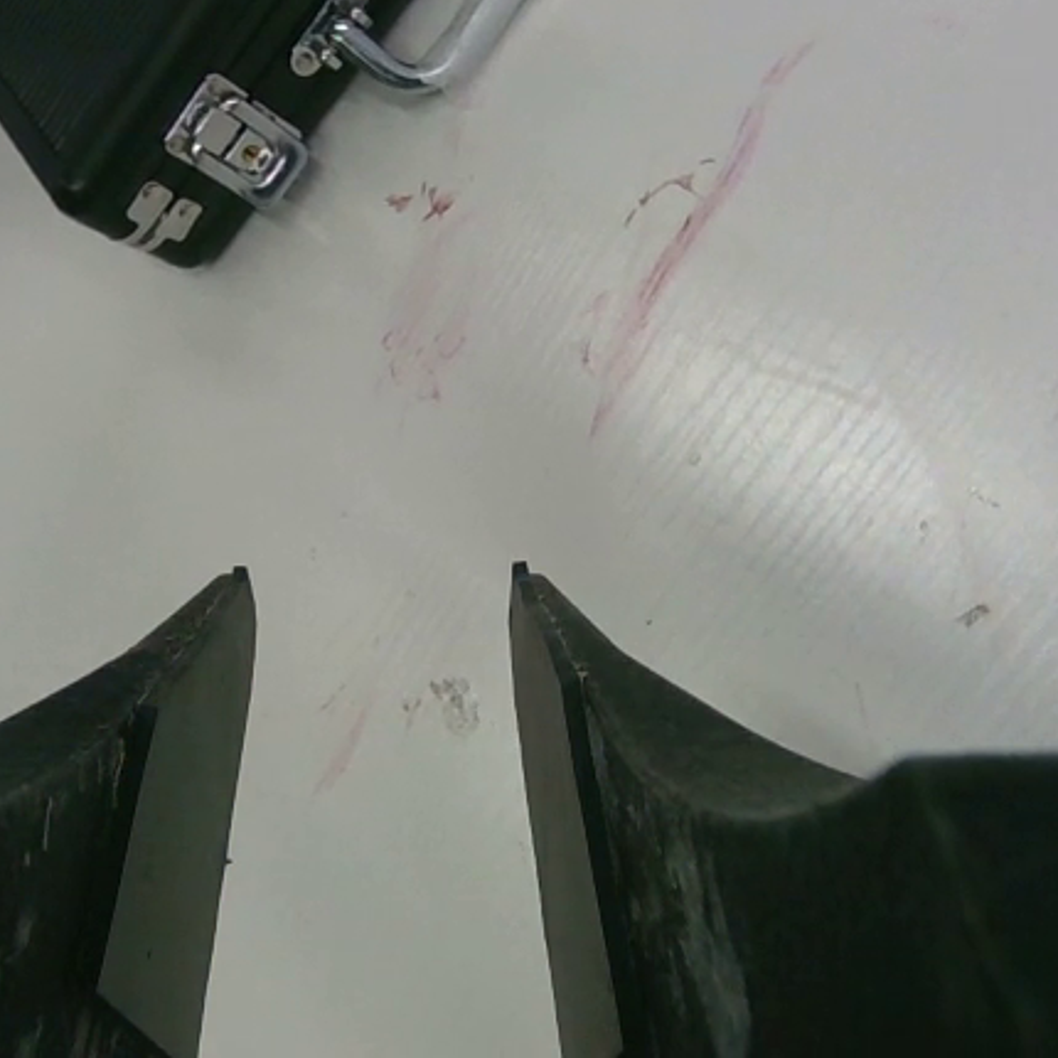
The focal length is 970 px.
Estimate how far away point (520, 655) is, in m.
0.136
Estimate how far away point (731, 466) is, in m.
0.235
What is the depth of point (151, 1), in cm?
28.9
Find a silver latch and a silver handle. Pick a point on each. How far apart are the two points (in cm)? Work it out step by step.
Silver latch: at (225, 134), depth: about 29.8 cm
Silver handle: at (340, 38), depth: about 29.2 cm
Gap in the image plane: about 4.5 cm
Depth gap = 29.8 - 29.2 = 0.6 cm
Straight-line distance = sqrt(gap in the image plane^2 + depth gap^2) = sqrt(4.5^2 + 0.6^2) = 4.5 cm
